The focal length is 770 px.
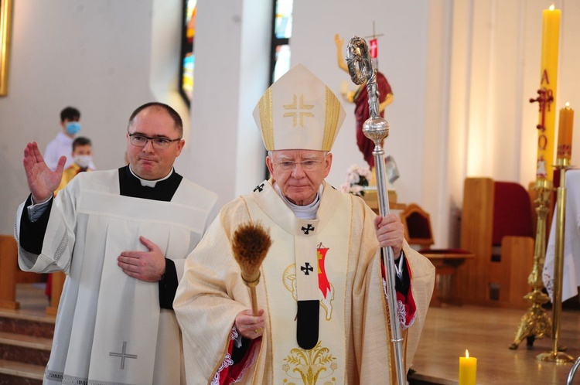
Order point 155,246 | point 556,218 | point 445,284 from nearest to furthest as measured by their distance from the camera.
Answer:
1. point 155,246
2. point 556,218
3. point 445,284

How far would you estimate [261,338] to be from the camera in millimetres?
2924

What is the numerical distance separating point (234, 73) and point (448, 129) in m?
3.36

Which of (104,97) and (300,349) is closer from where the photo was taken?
(300,349)

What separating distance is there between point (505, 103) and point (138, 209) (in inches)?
285

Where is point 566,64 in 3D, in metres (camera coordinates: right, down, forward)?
(3.44, -1.59, 9.59)

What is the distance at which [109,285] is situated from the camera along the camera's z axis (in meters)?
3.56

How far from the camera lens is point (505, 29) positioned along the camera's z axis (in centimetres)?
989

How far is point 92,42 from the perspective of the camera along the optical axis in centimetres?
1245

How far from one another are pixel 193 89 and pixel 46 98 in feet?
9.40

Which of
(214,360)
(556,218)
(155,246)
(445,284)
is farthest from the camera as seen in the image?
(445,284)

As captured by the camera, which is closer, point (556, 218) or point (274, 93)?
point (274, 93)

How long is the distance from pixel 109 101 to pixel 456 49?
5.59 m

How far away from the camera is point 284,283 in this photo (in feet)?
10.2

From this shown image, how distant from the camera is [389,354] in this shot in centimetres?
300

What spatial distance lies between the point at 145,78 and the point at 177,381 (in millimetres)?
8858

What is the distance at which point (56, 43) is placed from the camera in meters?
12.8

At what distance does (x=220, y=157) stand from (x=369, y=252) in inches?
324

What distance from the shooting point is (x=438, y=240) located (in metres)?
9.52

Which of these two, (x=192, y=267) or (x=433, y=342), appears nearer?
(x=192, y=267)

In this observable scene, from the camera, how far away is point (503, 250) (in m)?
8.75

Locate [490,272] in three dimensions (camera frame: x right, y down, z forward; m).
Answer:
(2.33, 0.93, 8.93)

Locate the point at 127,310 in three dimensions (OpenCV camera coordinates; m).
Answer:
(-0.75, 0.55, 3.57)
